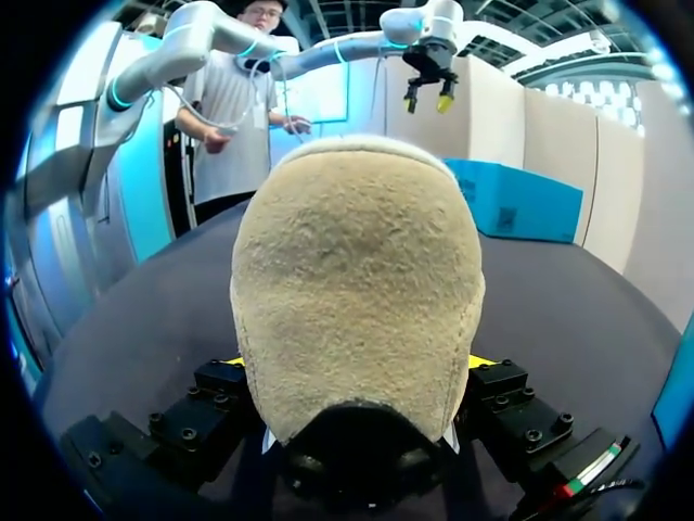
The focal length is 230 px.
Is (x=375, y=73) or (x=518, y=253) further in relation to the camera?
(x=375, y=73)

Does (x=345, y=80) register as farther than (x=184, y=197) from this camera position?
No

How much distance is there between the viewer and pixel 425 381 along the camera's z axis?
52 millimetres

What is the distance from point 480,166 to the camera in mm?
384

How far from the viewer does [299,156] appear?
5.2cm

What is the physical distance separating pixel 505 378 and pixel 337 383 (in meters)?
0.060

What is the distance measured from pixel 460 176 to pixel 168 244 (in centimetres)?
67.1

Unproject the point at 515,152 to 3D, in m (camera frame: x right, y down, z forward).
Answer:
(1.407, -1.048, 1.550)

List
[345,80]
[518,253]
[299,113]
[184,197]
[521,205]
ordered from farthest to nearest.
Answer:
1. [184,197]
2. [299,113]
3. [345,80]
4. [521,205]
5. [518,253]

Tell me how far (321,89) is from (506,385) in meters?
1.933

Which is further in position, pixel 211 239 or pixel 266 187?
pixel 211 239

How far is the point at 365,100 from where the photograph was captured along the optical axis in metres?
1.423

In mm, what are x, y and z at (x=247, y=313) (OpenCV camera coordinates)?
(-31, 12, 56)

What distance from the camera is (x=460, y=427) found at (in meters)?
0.068

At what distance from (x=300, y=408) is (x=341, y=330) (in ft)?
0.084

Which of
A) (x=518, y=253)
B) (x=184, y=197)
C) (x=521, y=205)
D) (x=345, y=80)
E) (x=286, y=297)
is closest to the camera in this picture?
(x=286, y=297)

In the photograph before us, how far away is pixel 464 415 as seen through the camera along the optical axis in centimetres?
7.0

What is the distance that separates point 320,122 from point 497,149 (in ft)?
4.753

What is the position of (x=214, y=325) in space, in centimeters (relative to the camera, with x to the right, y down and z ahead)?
(-12.8, 5.0, 16.4)

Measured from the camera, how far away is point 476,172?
1.328ft

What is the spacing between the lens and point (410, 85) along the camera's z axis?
1.336 feet

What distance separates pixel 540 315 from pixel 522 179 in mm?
289

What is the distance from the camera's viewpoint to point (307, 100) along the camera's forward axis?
54.82 inches
